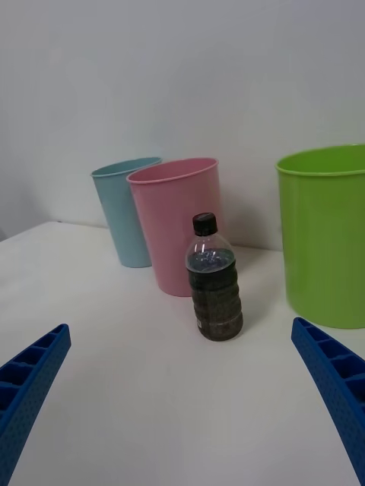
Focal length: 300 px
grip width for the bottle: 6.6 centimeters
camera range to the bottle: 39.2 centimeters
